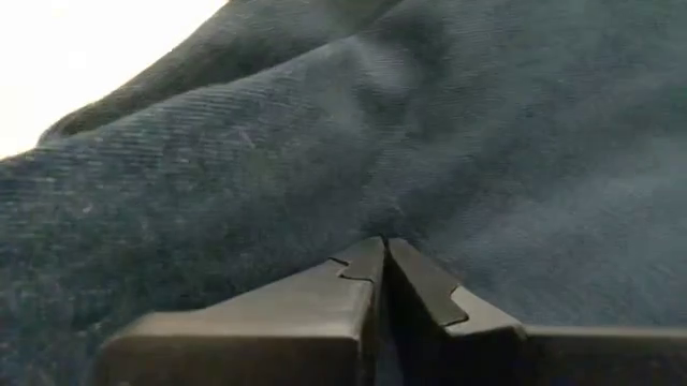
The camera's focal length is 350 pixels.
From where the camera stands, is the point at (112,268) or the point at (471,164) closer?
The point at (112,268)
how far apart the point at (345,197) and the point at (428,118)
Roughly 0.042 m
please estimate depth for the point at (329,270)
Roughly 0.079 m
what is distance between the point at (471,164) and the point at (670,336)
Roughly 0.091 m
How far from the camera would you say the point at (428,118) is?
Roughly 0.124 m
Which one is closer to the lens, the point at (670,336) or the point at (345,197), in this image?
The point at (670,336)
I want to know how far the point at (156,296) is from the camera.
Roughly 0.098 m
